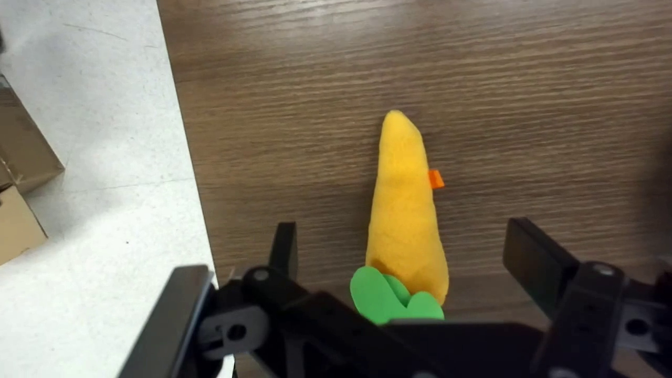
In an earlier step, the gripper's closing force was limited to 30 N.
What's the distance from my viewpoint to pixel column 439, row 29? No need to be exact.
Roughly 8 in from the viewpoint.
Farther one, pixel column 282, row 161 or the carrot toy at pixel column 404, row 210?
That's pixel column 282, row 161.
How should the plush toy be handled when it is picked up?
It should be gripped gently around its body, since it appears soft and could be squashed.
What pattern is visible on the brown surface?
The brown surface has a streaked wood-grain pattern.
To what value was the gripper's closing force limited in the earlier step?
30 N
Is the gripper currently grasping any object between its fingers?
No, the fingers are open and nothing is grasped between them.
